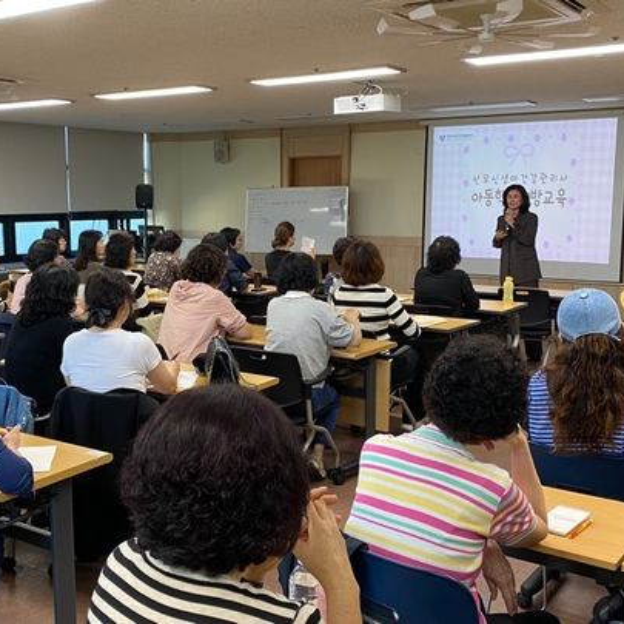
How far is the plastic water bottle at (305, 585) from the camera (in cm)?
181.2
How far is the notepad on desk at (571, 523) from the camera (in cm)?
221.3
